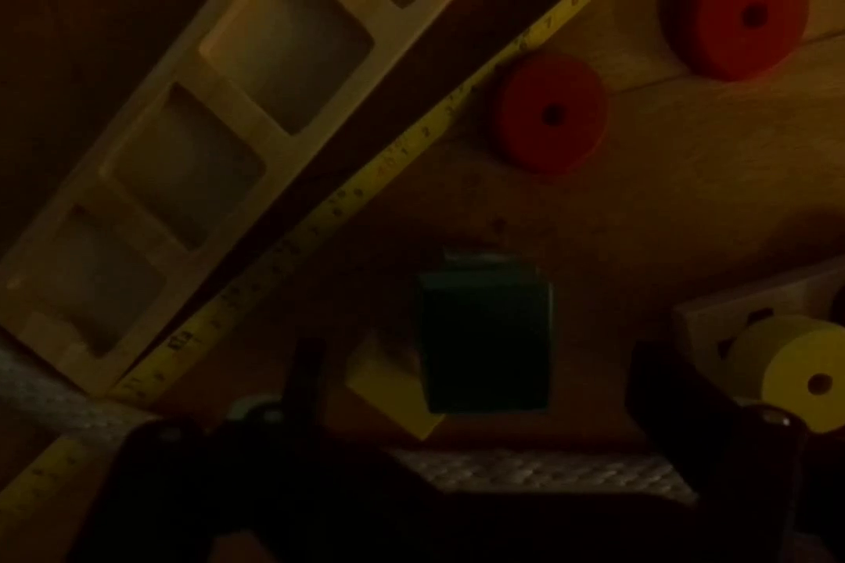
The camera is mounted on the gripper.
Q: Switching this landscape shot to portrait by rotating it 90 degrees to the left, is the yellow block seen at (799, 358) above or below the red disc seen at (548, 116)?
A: above
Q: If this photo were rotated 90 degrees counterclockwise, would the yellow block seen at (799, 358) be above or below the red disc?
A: above
